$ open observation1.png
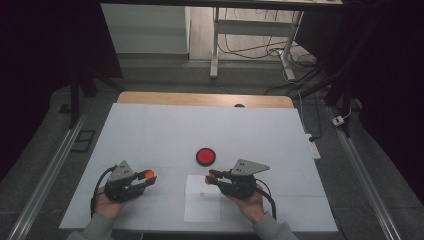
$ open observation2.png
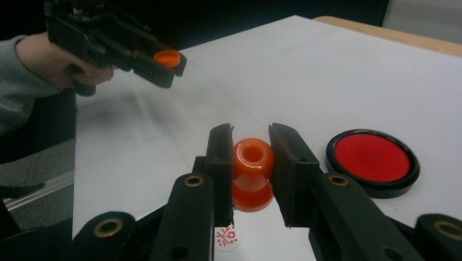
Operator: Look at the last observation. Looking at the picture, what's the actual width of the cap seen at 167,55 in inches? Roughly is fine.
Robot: 1in
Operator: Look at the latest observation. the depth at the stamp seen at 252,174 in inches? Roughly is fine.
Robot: 3in
